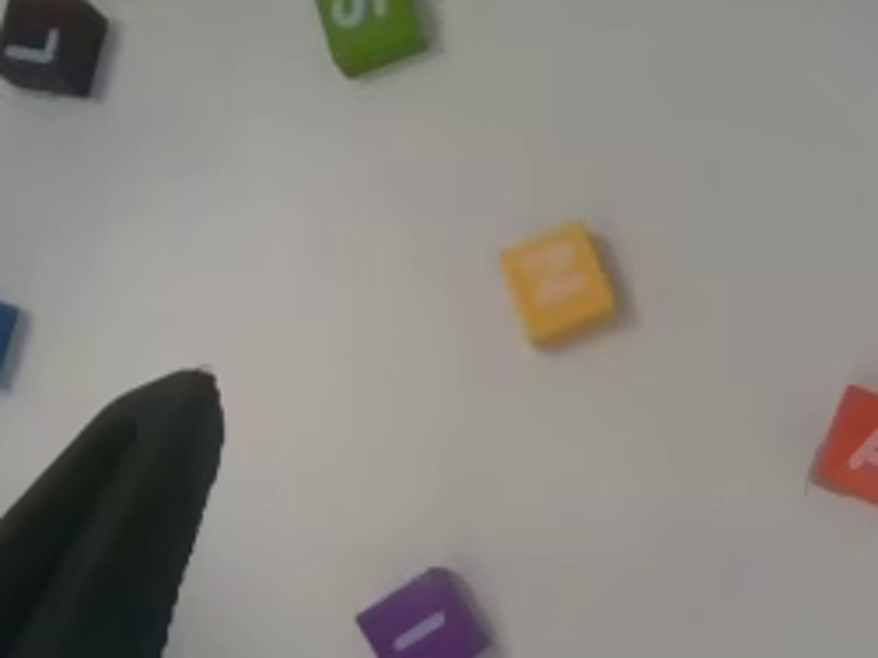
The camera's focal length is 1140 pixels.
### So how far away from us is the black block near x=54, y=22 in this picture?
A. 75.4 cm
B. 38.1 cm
B

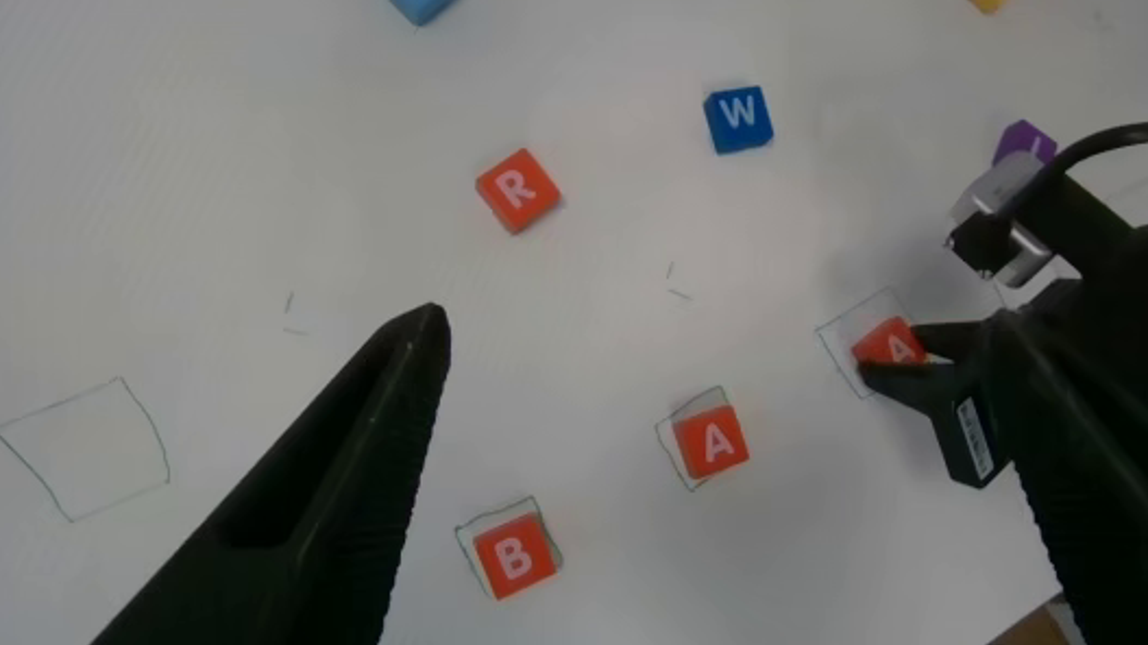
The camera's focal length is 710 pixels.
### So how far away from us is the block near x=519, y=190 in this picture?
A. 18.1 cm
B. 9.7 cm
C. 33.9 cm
C

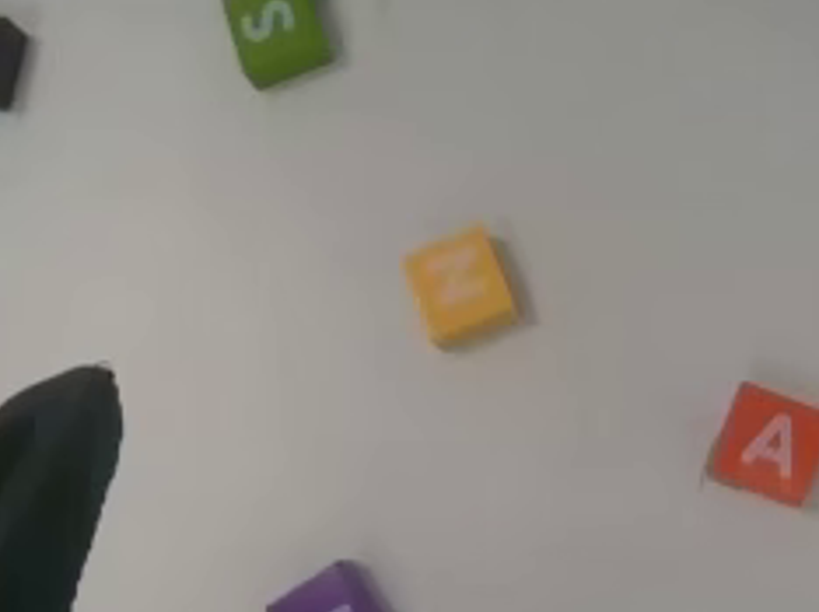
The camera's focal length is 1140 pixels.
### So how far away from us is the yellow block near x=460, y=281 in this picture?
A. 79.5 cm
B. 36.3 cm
B

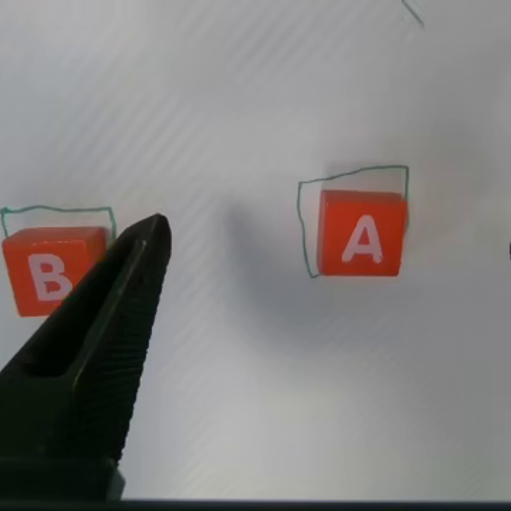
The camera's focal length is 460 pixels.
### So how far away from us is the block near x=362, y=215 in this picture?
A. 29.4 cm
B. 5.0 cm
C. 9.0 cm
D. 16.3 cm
D

